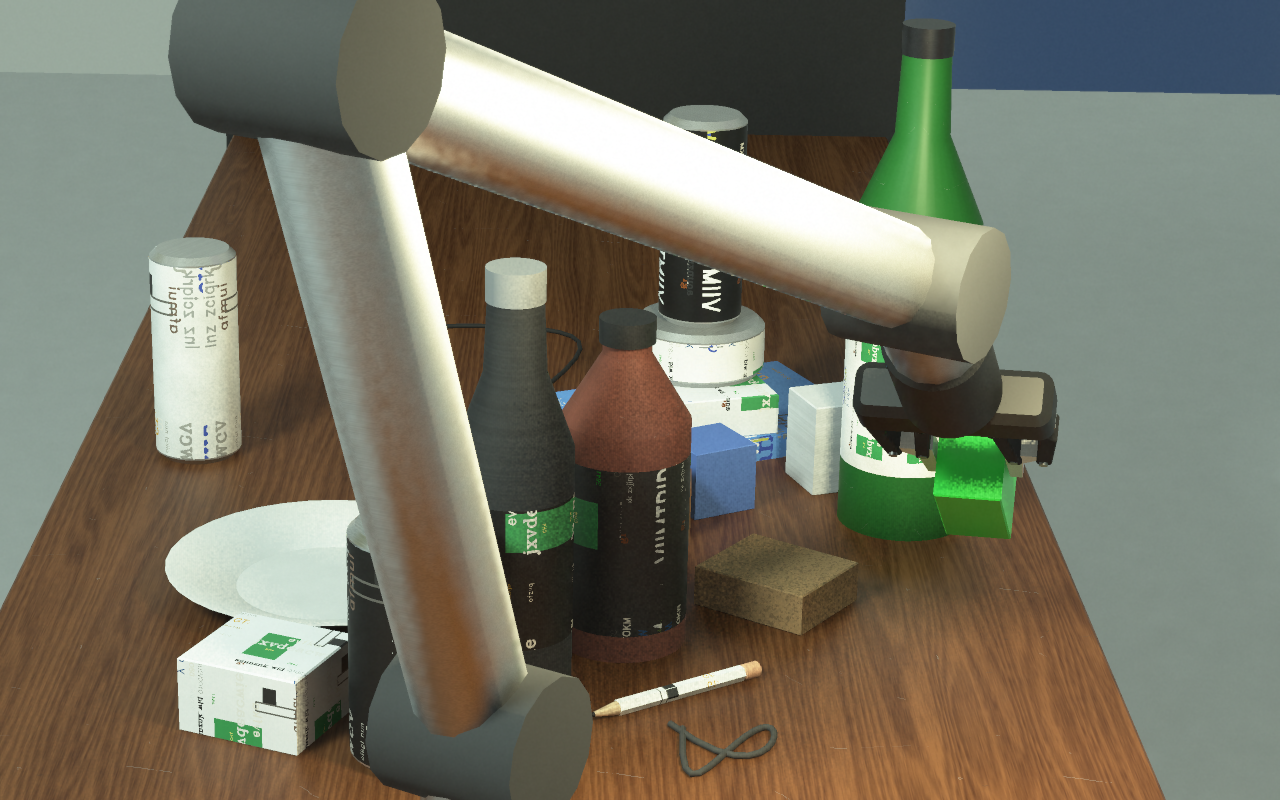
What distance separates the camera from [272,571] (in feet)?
5.025

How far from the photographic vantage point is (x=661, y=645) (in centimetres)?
144.3

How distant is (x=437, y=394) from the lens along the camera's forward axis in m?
0.897

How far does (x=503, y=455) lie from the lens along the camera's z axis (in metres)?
1.322

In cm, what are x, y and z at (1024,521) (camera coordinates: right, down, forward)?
(23.1, 7.3, 163.8)

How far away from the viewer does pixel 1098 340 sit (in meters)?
4.408

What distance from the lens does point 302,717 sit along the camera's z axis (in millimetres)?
1328

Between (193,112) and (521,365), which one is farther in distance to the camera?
(521,365)

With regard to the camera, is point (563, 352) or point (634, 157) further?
point (563, 352)

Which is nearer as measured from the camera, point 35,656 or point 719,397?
point 35,656

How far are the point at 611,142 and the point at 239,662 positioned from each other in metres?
0.495

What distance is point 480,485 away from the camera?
3.066ft

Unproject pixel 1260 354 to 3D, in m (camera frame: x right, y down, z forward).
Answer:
(0.994, -0.073, 4.359)

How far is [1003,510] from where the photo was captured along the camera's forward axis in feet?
4.550

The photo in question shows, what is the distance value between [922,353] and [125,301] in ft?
11.393

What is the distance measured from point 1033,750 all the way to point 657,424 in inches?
9.91

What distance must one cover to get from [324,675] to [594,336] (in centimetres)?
64.6
